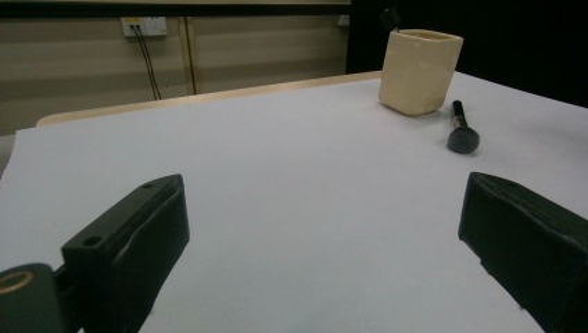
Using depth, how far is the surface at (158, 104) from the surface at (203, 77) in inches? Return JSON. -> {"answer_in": 44.0}
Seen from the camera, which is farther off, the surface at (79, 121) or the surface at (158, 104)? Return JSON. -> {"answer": "surface at (158, 104)"}
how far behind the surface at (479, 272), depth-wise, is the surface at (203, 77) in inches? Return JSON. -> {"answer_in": 51.8}
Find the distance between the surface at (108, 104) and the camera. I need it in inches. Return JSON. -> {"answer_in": 52.8}
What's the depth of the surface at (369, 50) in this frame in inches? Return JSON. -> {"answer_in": 53.5}
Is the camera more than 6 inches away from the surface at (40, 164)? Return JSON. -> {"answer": true}
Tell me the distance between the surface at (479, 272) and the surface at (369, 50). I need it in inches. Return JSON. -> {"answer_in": 51.7}
